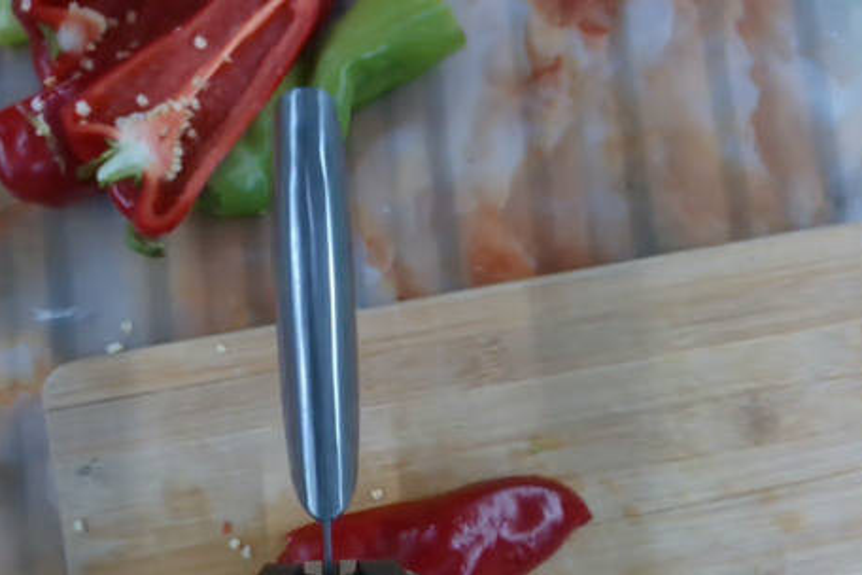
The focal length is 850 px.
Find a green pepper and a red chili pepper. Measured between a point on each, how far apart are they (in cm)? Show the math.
Green pepper: at (396, 36), depth ≈ 32.9 cm
Red chili pepper: at (172, 104), depth ≈ 30.9 cm
Offset across the image ≈ 8.8 cm
Depth offset = 32.9 - 30.9 = 2.0 cm
Straight-line distance = √(offset across the image² + depth offset²) = √(8.8² + 2.0²) = 9.0 cm
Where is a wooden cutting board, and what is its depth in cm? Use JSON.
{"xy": [698, 381], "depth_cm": 32.9}
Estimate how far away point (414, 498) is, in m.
0.324
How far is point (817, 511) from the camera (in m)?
0.324
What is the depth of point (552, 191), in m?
0.354
